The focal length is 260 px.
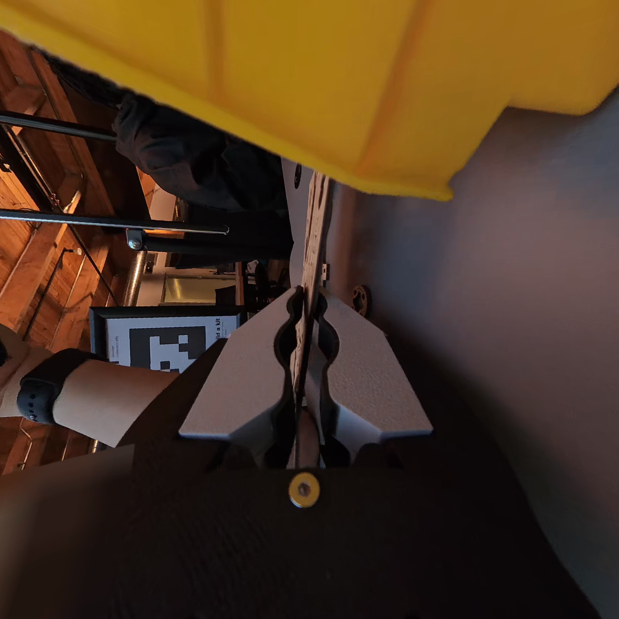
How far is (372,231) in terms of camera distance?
0.147 metres

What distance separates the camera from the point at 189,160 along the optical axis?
572 millimetres

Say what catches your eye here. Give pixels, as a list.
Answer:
- wooden sheet (316,231)

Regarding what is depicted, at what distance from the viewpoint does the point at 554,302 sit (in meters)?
0.064

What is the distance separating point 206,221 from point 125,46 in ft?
3.333

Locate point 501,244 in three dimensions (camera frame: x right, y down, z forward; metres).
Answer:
(0.057, -0.019, 0.076)

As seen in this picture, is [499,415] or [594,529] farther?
[499,415]

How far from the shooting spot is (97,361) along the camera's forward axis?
0.225 m

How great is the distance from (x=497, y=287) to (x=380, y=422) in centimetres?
5.3

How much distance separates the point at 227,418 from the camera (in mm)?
67

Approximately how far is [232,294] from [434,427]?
3.515 metres

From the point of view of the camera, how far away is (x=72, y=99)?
3599mm

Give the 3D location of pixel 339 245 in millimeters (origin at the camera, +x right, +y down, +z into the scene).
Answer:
(22, -48, 192)

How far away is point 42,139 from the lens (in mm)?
3751

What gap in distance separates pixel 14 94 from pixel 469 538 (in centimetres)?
557.7

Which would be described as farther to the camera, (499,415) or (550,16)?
(499,415)

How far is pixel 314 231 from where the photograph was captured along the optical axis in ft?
0.402

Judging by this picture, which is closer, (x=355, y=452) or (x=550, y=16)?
(x=550, y=16)
